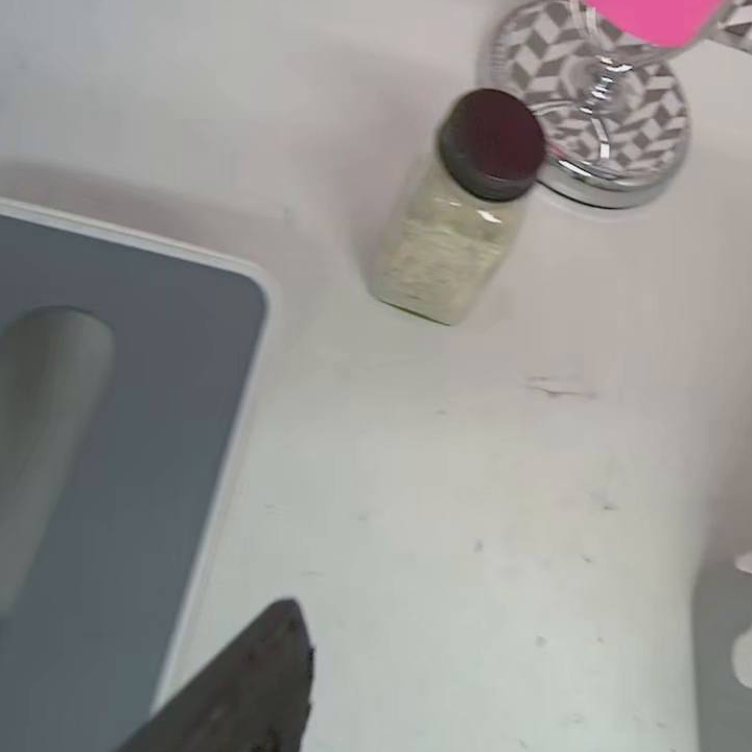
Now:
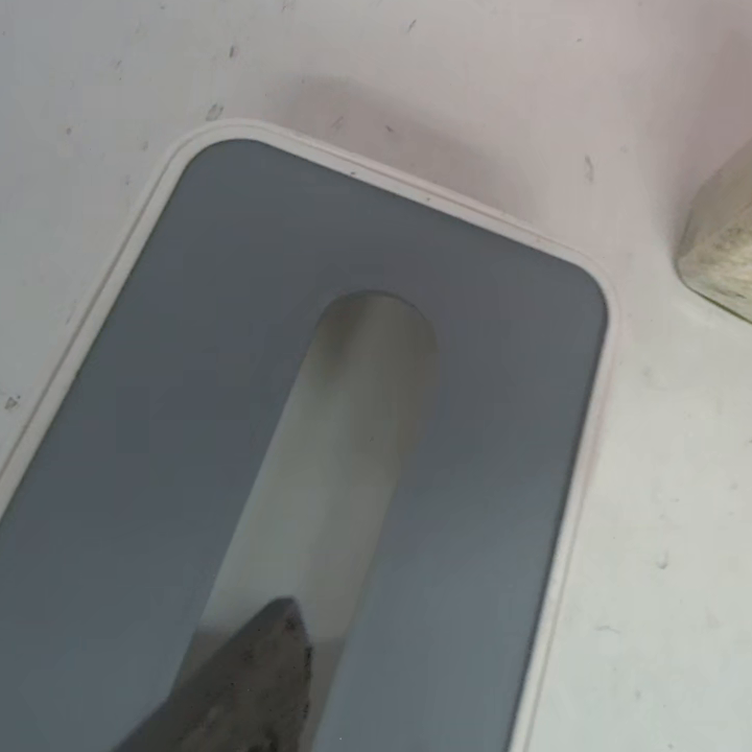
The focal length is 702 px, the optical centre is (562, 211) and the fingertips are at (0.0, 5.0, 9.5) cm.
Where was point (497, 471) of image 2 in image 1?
[165, 437]
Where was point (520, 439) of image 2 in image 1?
[190, 401]
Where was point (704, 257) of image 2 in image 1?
[379, 271]
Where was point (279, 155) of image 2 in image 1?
out of view
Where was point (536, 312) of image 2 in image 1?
[202, 312]
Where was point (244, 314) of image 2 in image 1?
out of view
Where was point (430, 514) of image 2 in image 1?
[102, 480]
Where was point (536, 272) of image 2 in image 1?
[202, 281]
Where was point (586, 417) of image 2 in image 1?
[246, 385]
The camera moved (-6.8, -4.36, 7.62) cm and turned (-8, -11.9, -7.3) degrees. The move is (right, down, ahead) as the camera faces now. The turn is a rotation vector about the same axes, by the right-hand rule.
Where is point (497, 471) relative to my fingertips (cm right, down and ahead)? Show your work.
In image 1: (165, 437)
Lens distortion: small
With the camera's turn undone = (165, 437) rotated by (8, 11.9, 7.3) degrees = (331, 281)
Disparity in y = 281 - 471 = -190 px
Pixels from centre = 281 - 211 = 70 px
Depth = (focal length * move down - pixels from centre * move ahead) / disparity = (702 * (-4.36) - 70 * 7.62) / (-190) = (-3060.72 - 533.4) / (-190) = -3594.12 / (-190) = 18.9 cm
Right of the camera ~ -1.8 cm
Down from the camera ~ 6.6 cm
From the fingertips = (right, down, depth) - fingertips = (-1.8, 6.6, 18.9) - (0.0, 5.0, 9.5) = (-1.8, 1.6, 9.4) cm
Would closing now pinch that exact spot? no
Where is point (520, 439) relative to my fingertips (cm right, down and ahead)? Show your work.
In image 1: (190, 401)
Lens distortion: small
With the camera's turn undone = (190, 401) rotated by (8, 11.9, 7.3) degrees = (354, 253)
Disparity in y = 253 - 439 = -186 px
Pixels from centre = 253 - 211 = 42 px
Depth = (focal length * move down - pixels from centre * move ahead) / disparity = (702 * (-4.36) - 42 * 7.62) / (-186) = (-3060.72 - 320.04) / (-186) = -3380.76 / (-186) = 18.2 cm
Right of the camera ~ -1.1 cm
Down from the camera ~ 5.5 cm
From the fingertips = (right, down, depth) - fingertips = (-1.1, 5.5, 18.2) - (0.0, 5.0, 9.5) = (-1.1, 0.5, 8.7) cm
Would closing now pinch that exact spot? no
